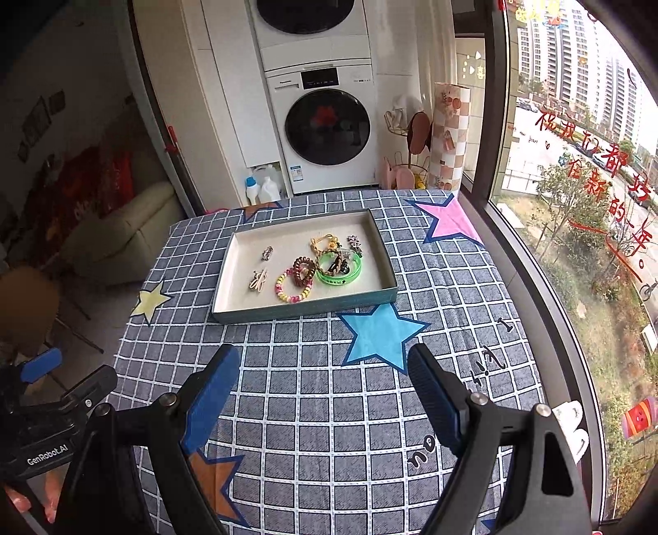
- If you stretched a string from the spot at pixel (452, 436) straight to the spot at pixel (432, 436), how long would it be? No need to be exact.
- 24 cm
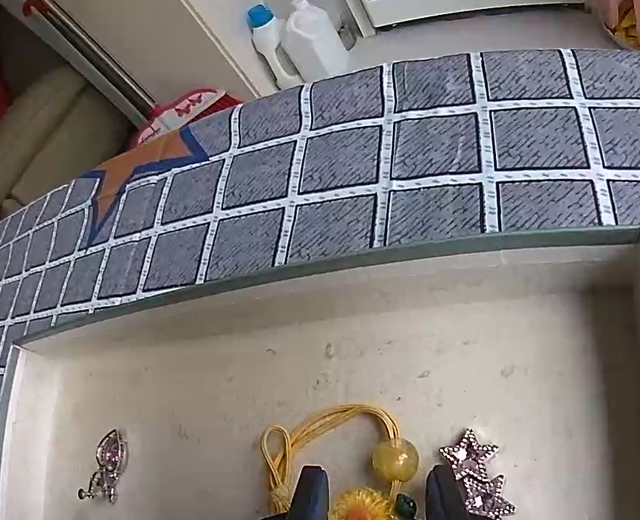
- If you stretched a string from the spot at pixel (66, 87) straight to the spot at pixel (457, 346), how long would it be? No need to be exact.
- 124 cm
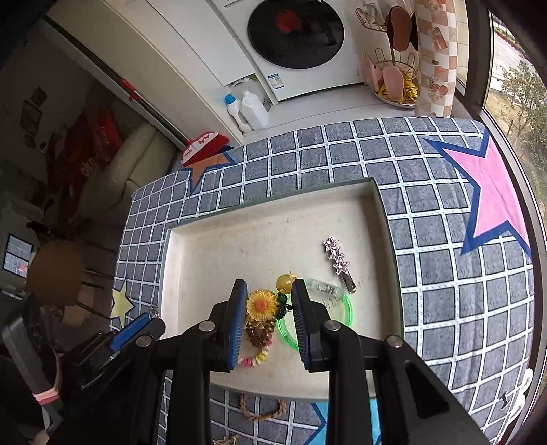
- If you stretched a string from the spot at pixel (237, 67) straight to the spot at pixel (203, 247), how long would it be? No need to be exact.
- 120 cm
